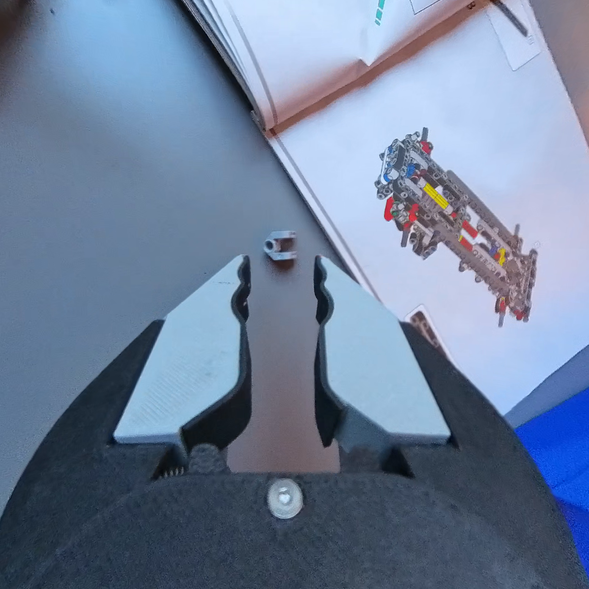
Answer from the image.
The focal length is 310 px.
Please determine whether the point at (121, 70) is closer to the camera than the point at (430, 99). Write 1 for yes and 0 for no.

1

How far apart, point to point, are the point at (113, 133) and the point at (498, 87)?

About 9.3 inches.

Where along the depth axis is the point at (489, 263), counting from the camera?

About 8.6 inches.

